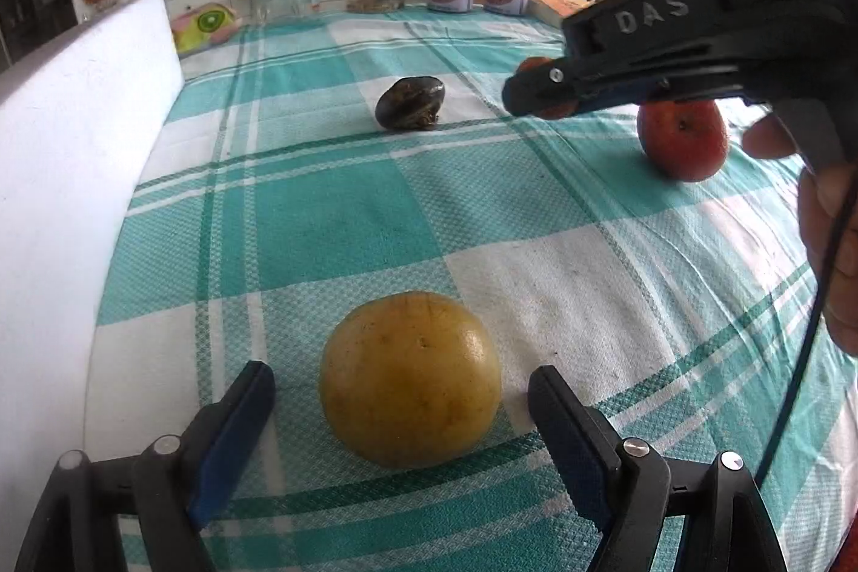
- Confirm or deny: the yellow fruit at (409, 379) is wider than 3 inches. Reply YES or NO.
- NO
- Could you work out the distance between the yellow fruit at (409, 379) and the red fruit at (683, 142)? Roughly is fine.
- 8 inches
- how far away is the red fruit at (683, 142) from the camera in this shot
Roughly is fine.
- 6 inches
